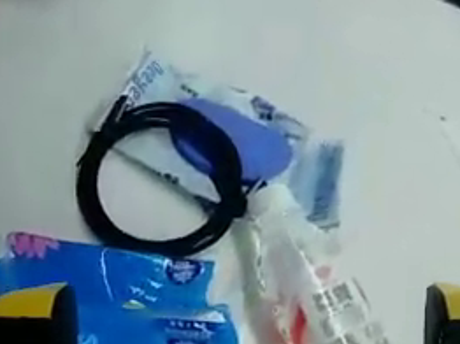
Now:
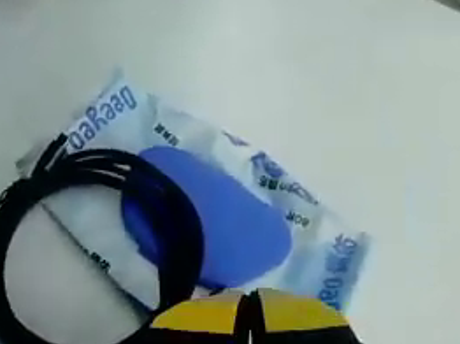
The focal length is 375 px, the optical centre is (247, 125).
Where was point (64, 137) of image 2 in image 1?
[124, 97]
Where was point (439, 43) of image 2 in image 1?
[369, 7]
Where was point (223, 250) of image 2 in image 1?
[251, 159]
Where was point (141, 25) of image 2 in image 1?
[136, 13]
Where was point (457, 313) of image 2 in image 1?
[414, 196]
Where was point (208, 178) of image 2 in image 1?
[226, 115]
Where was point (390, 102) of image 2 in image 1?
[337, 56]
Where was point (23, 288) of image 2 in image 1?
[119, 208]
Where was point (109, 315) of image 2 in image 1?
[185, 214]
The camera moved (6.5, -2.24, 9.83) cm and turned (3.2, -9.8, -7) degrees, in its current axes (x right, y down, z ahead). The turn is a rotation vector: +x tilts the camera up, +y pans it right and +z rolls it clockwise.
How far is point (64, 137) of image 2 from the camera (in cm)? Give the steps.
Same point in image 1: (124, 97)
Lens distortion: too large to triangulate
Depth by eye ≈ 20.9 cm
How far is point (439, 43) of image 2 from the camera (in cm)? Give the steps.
Same point in image 1: (369, 7)
Lens distortion: too large to triangulate
Depth by eye ≈ 57.1 cm
